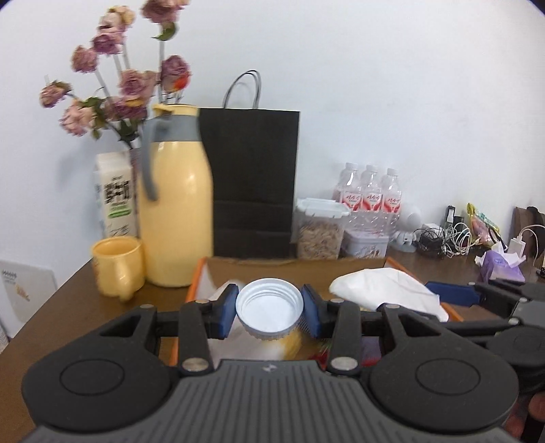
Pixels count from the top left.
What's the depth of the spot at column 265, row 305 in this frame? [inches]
Its depth is about 6 in.

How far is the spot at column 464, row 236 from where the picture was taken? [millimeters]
Somewhere near 632 mm.

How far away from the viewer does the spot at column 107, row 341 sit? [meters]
The depth is 0.06 m.

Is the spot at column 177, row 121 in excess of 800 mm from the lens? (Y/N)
N

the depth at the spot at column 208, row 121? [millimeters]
I'd say 498 mm.

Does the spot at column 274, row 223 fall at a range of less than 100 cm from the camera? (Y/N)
Y

